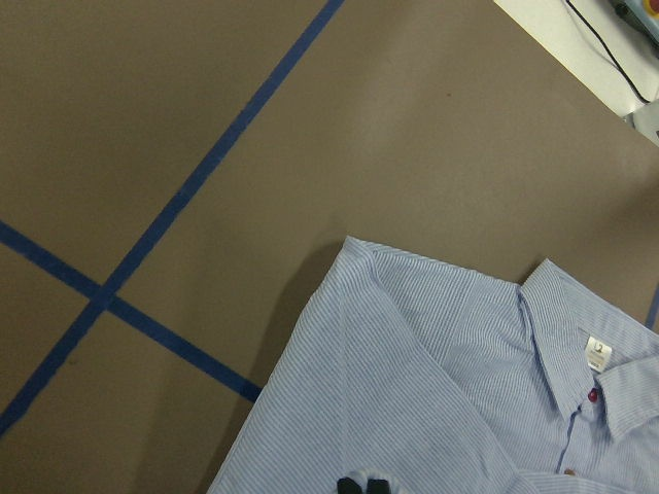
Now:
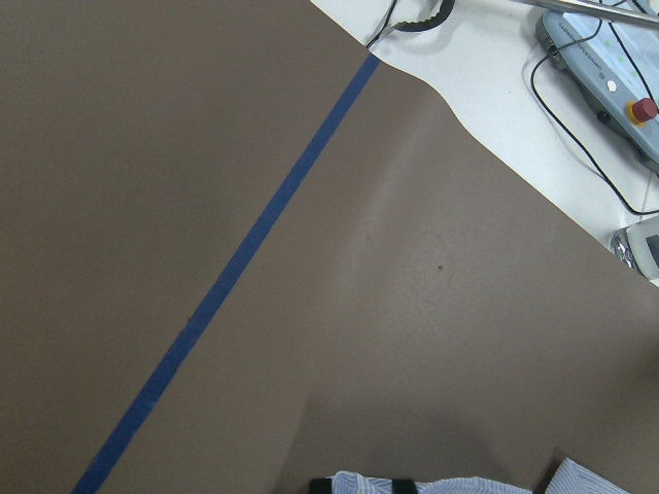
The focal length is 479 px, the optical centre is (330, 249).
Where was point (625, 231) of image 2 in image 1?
[633, 113]
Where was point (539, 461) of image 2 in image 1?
[523, 259]
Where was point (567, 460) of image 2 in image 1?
[547, 260]
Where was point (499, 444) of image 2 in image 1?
[489, 239]
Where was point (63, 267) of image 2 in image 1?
[150, 55]
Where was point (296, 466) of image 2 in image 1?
[322, 224]
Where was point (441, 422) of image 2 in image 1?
[440, 214]
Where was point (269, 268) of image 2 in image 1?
[304, 77]
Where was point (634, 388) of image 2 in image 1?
[617, 220]
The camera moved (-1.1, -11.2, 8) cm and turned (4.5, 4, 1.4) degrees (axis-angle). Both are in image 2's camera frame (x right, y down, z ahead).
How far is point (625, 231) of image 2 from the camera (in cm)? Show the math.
Match in image 1: (633, 113)
Lens distortion: small
Corrected for the turn = (633, 113) rotated by (-4.5, -4, -1.4) degrees = (580, 151)
Parallax in y = 151 - 231 = -80 px
Pixels from centre = 151 - 249 = -98 px
Depth = (focal length · move down - pixels from centre · move ahead) / parallax = (479 · (-11.2) - (-98) · 8) / (-80) = (-5364.8 - (-784)) / (-80) = -4580.8 / (-80) = 57.3 cm
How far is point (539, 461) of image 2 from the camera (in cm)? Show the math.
Match in image 1: (523, 259)
Lens distortion: small
Corrected for the turn = (523, 259) rotated by (-4.5, -4, -1.4) degrees = (486, 292)
Parallax in y = 292 - 461 = -169 px
Pixels from centre = 292 - 249 = 43 px
Depth = (focal length · move down - pixels from centre · move ahead) / parallax = (479 · (-11.2) - 43 · 8) / (-169) = (-5364.8 - 344) / (-169) = -5708.8 / (-169) = 33.8 cm
